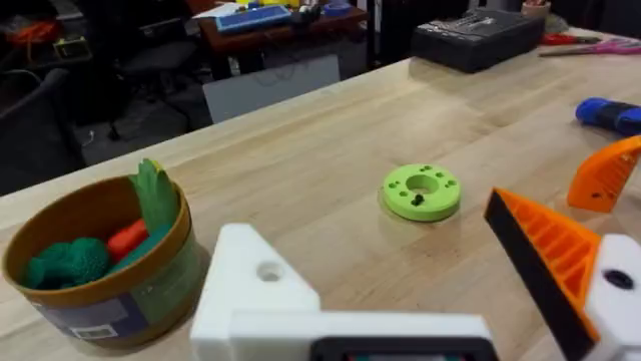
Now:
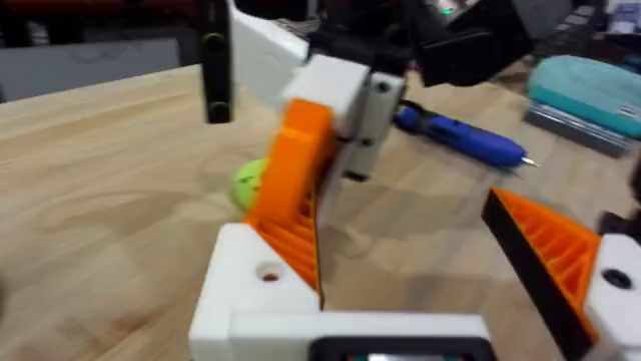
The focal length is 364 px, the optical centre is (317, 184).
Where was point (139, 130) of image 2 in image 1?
[304, 141]
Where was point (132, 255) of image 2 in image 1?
[297, 247]
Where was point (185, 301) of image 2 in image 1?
[339, 291]
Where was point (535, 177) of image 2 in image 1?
out of view
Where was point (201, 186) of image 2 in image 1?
[355, 189]
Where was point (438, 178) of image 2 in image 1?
[632, 183]
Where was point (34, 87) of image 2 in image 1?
[230, 110]
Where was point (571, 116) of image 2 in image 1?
out of view
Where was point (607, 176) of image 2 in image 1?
out of view
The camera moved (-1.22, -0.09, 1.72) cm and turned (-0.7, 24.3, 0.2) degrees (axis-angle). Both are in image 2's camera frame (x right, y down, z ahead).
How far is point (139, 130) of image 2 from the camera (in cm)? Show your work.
Match in image 1: (304, 141)
Lens distortion: small
Corrected for the turn = (304, 141) rotated by (0.7, -24.3, -0.2) degrees = (136, 132)
Parallax in x = 136 - 139 = -3 px, too small to triangulate
Depth ≈ 49.0 cm
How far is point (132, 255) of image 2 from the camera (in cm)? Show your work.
Match in image 1: (297, 247)
Lens distortion: small
Corrected for the turn = (297, 247) rotated by (0.7, -24.3, -0.2) degrees = (128, 250)
Parallax in y = 250 - 255 = -5 px, too small to triangulate
Depth ≈ 33.3 cm
